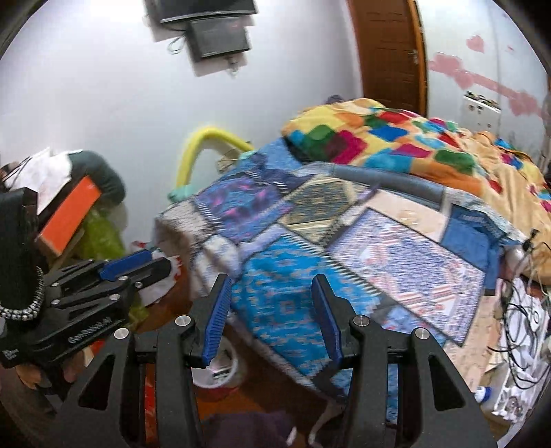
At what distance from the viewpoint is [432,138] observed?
63.1 centimetres

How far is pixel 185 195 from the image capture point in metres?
0.999

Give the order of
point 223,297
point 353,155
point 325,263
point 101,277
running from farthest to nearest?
point 353,155 > point 325,263 > point 101,277 > point 223,297

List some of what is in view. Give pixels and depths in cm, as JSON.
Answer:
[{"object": "white bin", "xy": [220, 372], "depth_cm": 63.5}]

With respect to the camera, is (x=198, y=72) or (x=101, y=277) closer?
(x=101, y=277)

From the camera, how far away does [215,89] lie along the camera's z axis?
3.547ft

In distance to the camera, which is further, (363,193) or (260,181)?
(260,181)

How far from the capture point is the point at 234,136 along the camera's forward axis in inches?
49.32

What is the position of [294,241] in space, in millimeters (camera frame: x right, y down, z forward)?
(53, 28, 438)

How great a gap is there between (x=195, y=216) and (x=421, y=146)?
777 mm

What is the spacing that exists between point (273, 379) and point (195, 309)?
28.12 inches

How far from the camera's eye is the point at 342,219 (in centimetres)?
44.3

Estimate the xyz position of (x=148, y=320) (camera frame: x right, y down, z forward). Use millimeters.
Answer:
(-602, 460, 863)

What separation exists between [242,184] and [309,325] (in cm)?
41.7

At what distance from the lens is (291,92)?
1528mm

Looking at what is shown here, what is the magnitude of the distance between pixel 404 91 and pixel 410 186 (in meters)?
2.378

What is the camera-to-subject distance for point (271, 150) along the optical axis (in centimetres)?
81.1

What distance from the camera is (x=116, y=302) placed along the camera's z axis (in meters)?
0.093
